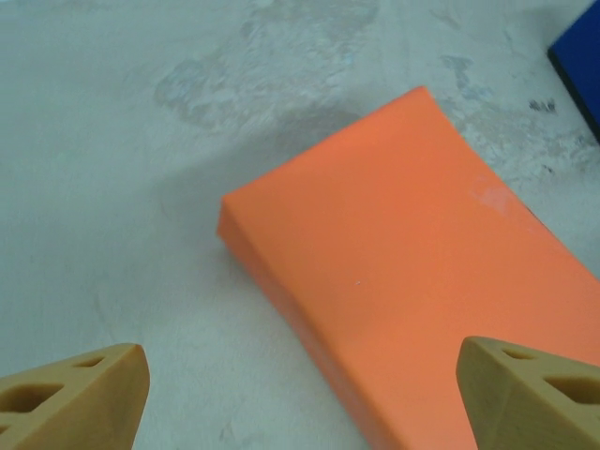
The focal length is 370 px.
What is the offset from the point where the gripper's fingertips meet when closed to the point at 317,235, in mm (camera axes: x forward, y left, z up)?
(97, -10, 27)

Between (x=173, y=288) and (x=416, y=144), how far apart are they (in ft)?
0.589

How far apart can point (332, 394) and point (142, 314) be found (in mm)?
131

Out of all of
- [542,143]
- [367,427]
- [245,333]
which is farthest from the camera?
[542,143]

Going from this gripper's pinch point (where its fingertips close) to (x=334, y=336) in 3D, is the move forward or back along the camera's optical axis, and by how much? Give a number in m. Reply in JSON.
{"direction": "forward", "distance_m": 0.081}

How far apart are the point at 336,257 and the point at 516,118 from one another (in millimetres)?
269

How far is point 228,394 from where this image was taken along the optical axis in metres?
0.222

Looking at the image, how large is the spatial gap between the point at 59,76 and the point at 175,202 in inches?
5.90

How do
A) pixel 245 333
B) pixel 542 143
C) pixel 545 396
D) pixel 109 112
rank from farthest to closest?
pixel 542 143 > pixel 109 112 > pixel 245 333 > pixel 545 396

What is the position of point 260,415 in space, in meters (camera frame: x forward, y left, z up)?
(0.220, 0.022, -0.117)

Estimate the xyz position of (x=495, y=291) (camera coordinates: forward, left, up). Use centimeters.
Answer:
(19.3, -10.6, -3.6)

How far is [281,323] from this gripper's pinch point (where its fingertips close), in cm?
15.2

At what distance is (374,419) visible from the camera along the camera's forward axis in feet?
0.570

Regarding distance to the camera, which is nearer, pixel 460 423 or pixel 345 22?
pixel 460 423

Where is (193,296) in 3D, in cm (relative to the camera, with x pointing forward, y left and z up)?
(24.1, 6.8, -4.9)

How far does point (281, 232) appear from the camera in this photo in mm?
189

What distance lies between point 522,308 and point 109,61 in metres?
0.350

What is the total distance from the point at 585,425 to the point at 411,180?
166mm

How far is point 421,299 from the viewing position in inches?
7.30

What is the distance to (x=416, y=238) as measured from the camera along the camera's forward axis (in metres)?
0.198

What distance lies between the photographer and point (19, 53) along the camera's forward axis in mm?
296

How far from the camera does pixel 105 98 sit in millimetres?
290

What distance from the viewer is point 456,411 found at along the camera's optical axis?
169mm

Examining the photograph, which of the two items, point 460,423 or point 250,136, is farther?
point 250,136

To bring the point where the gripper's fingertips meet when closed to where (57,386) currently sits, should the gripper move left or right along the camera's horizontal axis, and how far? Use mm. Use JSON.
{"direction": "left", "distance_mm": 48}

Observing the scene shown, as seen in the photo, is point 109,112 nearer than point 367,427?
No

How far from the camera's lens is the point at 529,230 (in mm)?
209
